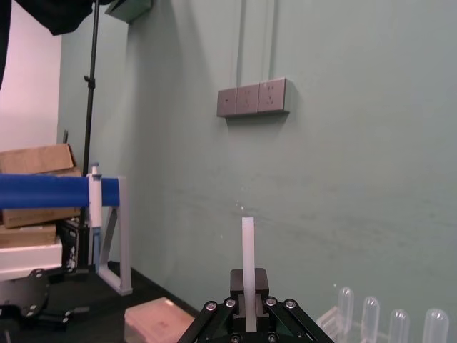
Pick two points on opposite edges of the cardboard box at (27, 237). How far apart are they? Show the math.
True size ≈ 11.0 cm
Edge pixels: (27, 226), (28, 246)
Apparent size = √((28 − 27)² + (246 − 226)²) = 20 px
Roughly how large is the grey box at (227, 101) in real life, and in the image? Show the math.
True size ≈ 8.7 cm
Edge pixels: (227, 89), (227, 116)
Apparent size = 116 − 89 = 27 px
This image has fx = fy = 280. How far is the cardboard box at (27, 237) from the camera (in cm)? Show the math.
Depth = focal length × true size ÷ apparent size = 280 × 11.0 ÷ 20 = 154.0 cm
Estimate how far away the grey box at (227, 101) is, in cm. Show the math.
Depth = focal length × true size ÷ apparent size = 280 × 8.7 ÷ 27 = 90.2 cm
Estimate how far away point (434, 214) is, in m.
0.551
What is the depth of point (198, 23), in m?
1.080
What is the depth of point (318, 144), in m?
0.727
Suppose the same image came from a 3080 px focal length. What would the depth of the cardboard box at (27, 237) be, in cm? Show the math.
Depth = focal length × true size ÷ apparent size = 3080 × 11.0 ÷ 20 = 1694.0 cm
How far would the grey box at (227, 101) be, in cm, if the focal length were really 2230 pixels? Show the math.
Depth = focal length × true size ÷ apparent size = 2230 × 8.7 ÷ 27 = 718.6 cm
